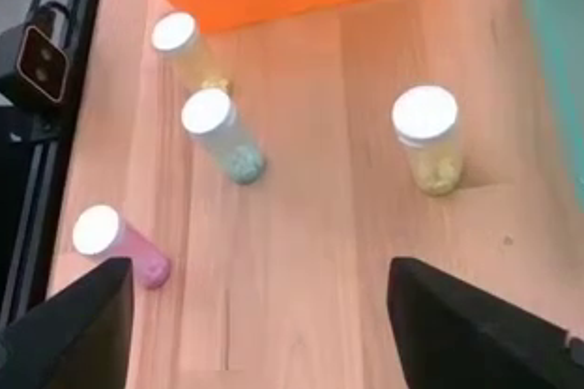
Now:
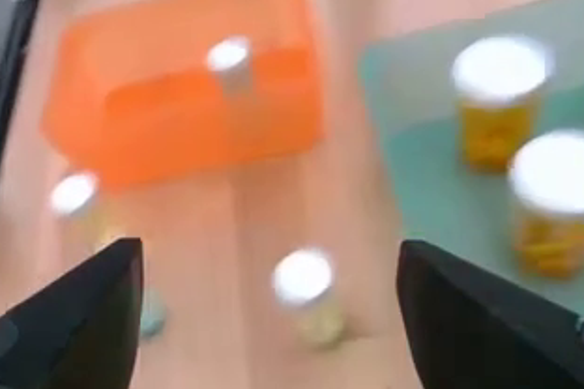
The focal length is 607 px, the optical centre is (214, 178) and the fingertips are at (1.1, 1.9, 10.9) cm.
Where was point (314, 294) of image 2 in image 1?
[432, 135]
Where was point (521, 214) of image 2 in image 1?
out of view
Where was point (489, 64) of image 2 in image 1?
out of view
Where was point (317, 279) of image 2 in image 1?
[437, 119]
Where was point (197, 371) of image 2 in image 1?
[299, 217]
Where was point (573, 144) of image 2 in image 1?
out of view
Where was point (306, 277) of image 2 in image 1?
[424, 116]
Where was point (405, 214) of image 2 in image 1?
[544, 51]
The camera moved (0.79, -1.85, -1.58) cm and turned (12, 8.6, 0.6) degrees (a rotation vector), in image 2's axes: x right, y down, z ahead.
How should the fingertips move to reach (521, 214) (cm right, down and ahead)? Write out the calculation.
In image 1: out of view, so can't triangulate
Depth by eye ≈ 28.0 cm
Right of the camera = (x - centre x) · depth / focal length = (521 - 214) · 28.0 / 607 = 14.2 cm
Down from the camera = (y - centre y) · depth / focal length = (214 - 178) · 28.0 / 607 = 1.7 cm
From the fingertips = (right, down, depth) - fingertips = (14.2, 1.7, 28.0) - (1.1, 1.9, 10.9) = (13.1, -0.2, 17.1) cm
Between the fingers? no
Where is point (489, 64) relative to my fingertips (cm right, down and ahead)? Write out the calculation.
In image 1: out of view, so can't triangulate
Depth by eye ≈ 31.9 cm
Right of the camera = (x - centre x) · depth / focal length = (489 - 214) · 31.9 / 607 = 14.5 cm
Down from the camera = (y - centre y) · depth / focal length = (64 - 178) · 31.9 / 607 = -6.0 cm
From the fingertips = (right, down, depth) - fingertips = (14.5, -6.0, 31.9) - (1.1, 1.9, 10.9) = (13.4, -7.9, 21.0) cm
Between the fingers? no
